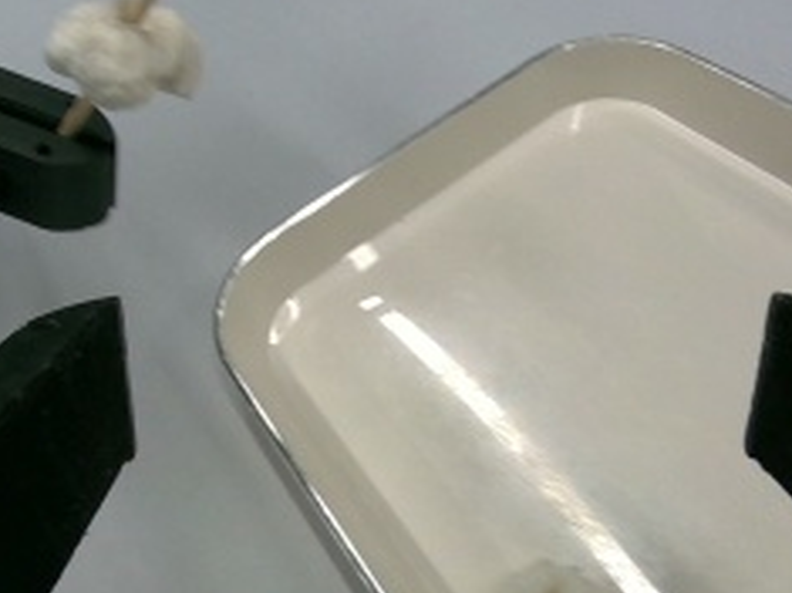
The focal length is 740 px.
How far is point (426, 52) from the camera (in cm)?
26.0
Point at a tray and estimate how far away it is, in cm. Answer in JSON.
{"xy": [490, 321], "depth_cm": 18.4}
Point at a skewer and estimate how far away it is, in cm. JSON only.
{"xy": [139, 1], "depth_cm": 12.5}
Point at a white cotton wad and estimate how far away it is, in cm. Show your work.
Position in the image: (129, 62)
Edge pixels: (48, 55), (200, 55)
Size in the image = 200 − 48 = 152 px
True size ≈ 2.5 cm
Depth = focal length × true size / size in the image = 740 × 2.5 / 152 = 12.2 cm
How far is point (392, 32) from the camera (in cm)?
27.3
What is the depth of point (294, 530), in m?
0.165
